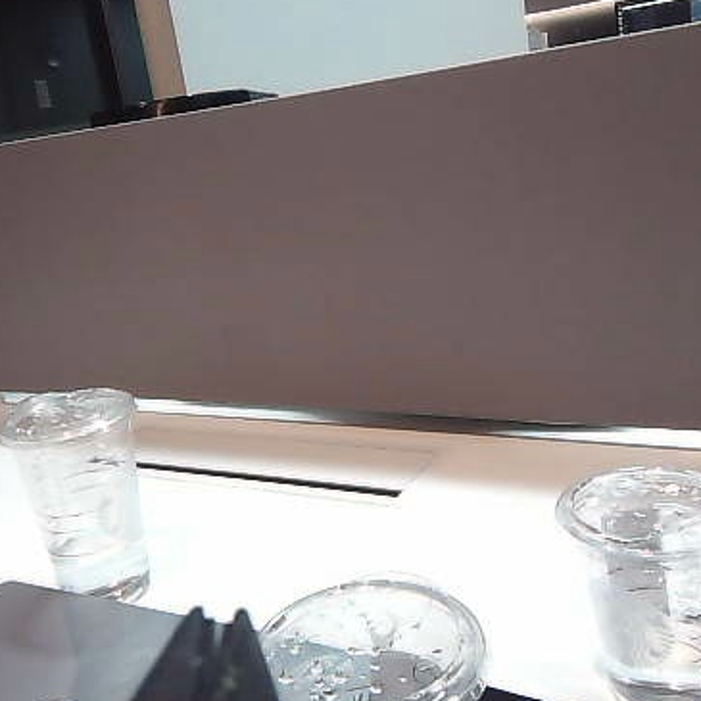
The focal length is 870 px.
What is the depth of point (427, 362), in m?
0.828
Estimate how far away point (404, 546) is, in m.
0.655
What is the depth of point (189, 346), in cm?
98.4
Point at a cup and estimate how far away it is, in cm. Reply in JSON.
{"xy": [70, 438], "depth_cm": 59.0}
